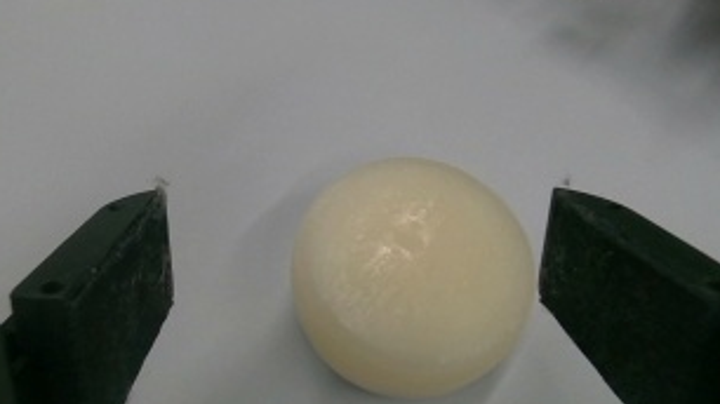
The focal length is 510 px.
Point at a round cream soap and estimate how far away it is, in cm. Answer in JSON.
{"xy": [412, 254], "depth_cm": 13.7}
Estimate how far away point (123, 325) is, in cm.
7.8
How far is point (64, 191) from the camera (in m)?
0.185
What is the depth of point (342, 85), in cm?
21.5
